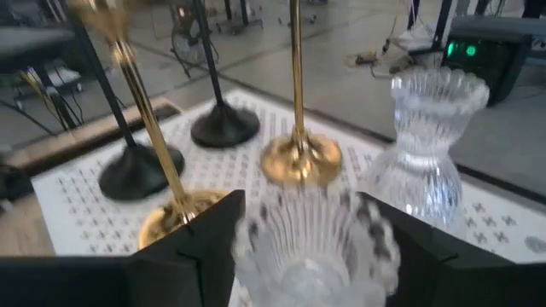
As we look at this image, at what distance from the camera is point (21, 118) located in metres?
2.555

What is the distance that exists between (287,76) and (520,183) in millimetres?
2038

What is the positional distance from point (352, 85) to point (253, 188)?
250.8cm

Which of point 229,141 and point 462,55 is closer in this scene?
point 229,141

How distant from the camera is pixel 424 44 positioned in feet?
8.831

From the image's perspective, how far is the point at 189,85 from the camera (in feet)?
9.400

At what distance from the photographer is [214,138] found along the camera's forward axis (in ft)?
0.830

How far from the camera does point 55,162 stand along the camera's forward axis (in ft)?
1.663

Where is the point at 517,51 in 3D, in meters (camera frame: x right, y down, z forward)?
(1.628, -0.694, 1.850)

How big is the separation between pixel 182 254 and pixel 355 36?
402.4cm

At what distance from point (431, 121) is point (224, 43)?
409.1 cm

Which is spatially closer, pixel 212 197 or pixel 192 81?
pixel 212 197

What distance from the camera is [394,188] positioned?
0.150 metres

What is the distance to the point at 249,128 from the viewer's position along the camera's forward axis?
266mm

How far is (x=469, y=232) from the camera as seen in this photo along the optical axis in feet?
0.538

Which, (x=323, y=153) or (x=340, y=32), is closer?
(x=323, y=153)

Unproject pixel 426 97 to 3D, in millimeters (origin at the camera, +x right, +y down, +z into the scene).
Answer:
(67, -25, 121)

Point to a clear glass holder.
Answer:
(431, 146)
